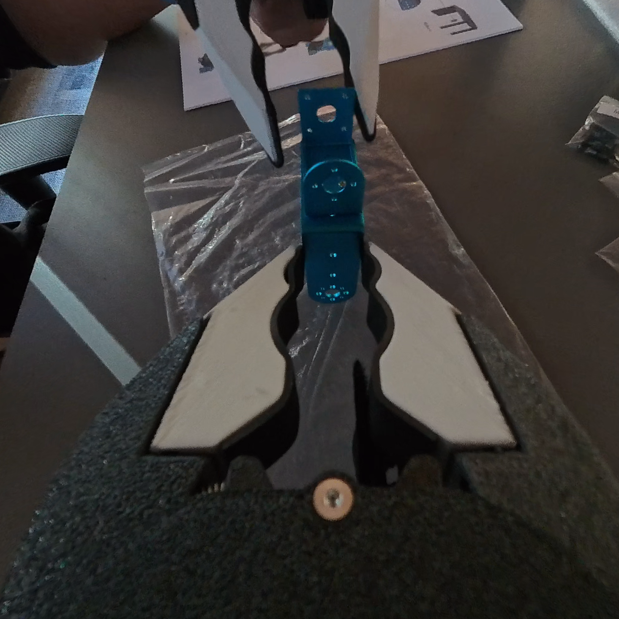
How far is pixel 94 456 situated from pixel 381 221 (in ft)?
0.600

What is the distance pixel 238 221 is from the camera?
223 mm

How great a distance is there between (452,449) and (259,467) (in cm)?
3.5

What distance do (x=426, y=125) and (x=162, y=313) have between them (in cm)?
21.7

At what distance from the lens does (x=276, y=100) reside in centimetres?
26.1

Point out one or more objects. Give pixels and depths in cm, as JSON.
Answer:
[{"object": "chair", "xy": [6, 148], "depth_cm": 45.8}]

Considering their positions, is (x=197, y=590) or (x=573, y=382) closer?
(x=197, y=590)

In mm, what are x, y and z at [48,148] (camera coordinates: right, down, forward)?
(-327, -208, 444)

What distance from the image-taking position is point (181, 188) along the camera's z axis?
24.1cm

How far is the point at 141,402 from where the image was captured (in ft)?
0.250

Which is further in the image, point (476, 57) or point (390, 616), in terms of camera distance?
point (476, 57)

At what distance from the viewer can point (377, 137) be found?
0.230 metres

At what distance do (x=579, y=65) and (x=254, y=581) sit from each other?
13.88 inches

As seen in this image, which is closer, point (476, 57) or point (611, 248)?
point (611, 248)

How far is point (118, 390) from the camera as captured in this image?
0.643 feet

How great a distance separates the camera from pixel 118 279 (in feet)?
0.728

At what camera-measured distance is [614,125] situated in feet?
0.650

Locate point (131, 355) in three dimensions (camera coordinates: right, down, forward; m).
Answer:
(-0.098, 0.024, 0.202)
